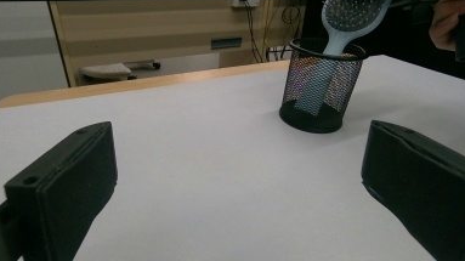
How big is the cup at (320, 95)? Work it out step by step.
Physical size ≈ 9.6 cm
Opposite edges: (314, 133), (327, 55)
Size in pixels = √((327 − 314)² + (133 − 55)²) = 79 px
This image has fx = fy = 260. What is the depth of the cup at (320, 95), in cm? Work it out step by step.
Distance from the camera = focal length × physical size / size in pixels = 260 × 9.6 / 79 = 31.6 cm
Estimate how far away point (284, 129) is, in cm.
33.3
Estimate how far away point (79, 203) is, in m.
0.070
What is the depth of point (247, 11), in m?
1.560
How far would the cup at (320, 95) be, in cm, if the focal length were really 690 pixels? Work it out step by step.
Distance from the camera = focal length × physical size / size in pixels = 690 × 9.6 / 79 = 83.8 cm
